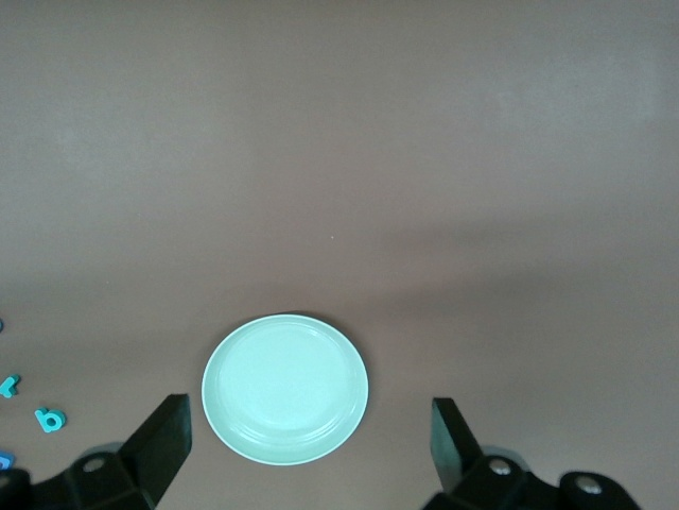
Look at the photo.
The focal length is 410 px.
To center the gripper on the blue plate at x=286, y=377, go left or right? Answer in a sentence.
Measured against the claw, the blue plate at x=286, y=377 lies left.
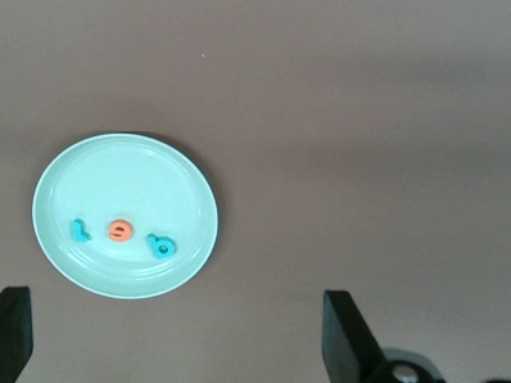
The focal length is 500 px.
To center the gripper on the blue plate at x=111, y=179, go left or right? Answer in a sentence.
Measured against the claw, the blue plate at x=111, y=179 lies left.
